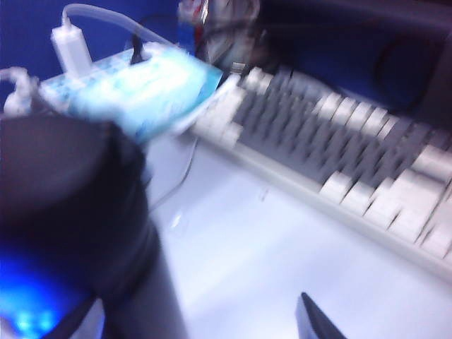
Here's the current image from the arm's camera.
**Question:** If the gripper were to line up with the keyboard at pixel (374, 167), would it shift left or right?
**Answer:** Right

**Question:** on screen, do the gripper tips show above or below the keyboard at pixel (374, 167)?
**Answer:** Below

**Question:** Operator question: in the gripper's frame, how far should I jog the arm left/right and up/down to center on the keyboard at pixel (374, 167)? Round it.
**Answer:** Right: 15 centimetres; down: 9 centimetres

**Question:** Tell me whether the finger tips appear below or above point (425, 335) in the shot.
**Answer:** Above

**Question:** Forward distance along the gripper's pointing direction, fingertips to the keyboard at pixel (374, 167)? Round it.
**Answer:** About 23 centimetres

